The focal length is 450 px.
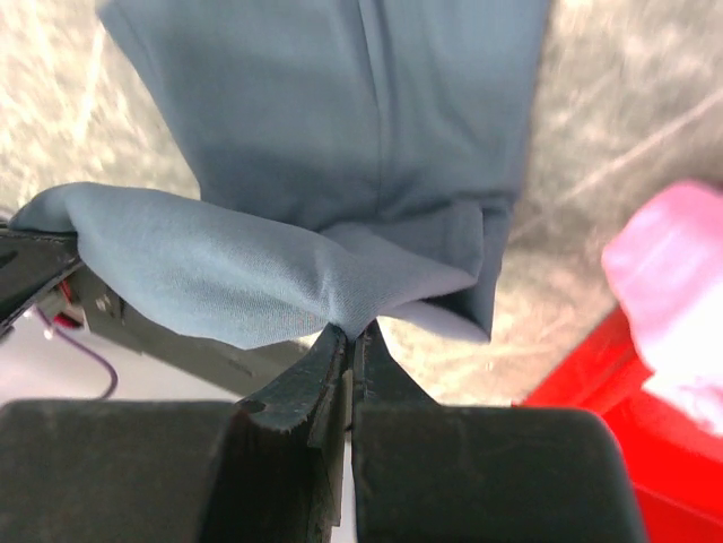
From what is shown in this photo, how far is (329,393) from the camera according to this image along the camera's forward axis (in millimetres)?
84

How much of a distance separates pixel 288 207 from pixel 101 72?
0.159 m

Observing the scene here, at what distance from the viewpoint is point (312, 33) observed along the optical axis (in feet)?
0.816

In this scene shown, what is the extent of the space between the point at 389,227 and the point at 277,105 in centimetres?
10.4

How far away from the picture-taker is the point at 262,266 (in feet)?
0.507

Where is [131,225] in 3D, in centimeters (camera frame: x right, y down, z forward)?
(-9.9, -1.8, 18.2)

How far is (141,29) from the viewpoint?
278 mm

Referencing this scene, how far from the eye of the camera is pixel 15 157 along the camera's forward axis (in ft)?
1.241

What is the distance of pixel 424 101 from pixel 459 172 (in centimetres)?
4.5

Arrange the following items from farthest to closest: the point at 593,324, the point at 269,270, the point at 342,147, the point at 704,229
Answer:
the point at 593,324
the point at 342,147
the point at 704,229
the point at 269,270

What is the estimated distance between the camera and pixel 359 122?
0.265 metres

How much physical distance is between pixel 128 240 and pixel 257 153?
0.136 metres

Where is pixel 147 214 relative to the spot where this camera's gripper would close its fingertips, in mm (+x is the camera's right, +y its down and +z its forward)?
(-86, -41, 32)

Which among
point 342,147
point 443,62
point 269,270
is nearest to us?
point 269,270

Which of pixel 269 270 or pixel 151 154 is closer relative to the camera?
pixel 269 270

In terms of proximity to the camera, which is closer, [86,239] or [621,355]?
[86,239]

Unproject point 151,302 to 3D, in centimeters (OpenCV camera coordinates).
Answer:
(-9.4, 1.4, 19.1)

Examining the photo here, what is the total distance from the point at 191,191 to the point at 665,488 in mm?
480

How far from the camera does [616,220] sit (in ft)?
0.864

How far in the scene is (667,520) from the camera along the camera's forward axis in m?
0.407

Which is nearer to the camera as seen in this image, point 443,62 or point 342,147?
point 443,62

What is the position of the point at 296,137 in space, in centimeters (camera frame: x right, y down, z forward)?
(-4.7, -8.4, 28.3)

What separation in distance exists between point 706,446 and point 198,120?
1.494 feet

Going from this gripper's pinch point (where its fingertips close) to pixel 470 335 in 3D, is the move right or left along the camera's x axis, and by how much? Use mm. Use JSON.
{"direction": "right", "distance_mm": 58}

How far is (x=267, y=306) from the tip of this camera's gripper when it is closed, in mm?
36

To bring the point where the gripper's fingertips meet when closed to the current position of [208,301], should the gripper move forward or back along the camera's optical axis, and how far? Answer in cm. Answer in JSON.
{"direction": "forward", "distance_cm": 2.6}

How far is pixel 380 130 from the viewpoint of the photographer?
10.33 inches
